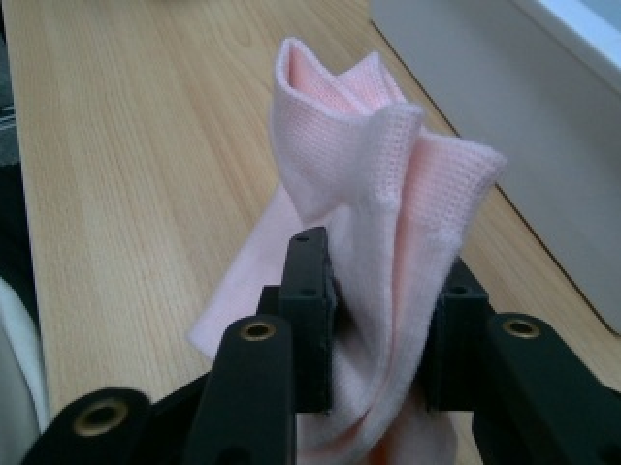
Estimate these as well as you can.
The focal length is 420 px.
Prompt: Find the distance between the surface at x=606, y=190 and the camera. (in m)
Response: 0.122 m

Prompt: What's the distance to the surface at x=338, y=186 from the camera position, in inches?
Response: 3.6 in

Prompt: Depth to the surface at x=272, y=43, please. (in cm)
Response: 24.3 cm

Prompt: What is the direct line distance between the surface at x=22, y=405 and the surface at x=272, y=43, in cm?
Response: 21.4 cm

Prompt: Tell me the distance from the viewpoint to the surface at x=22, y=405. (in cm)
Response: 17.5 cm

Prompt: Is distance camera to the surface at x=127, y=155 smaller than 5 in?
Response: no

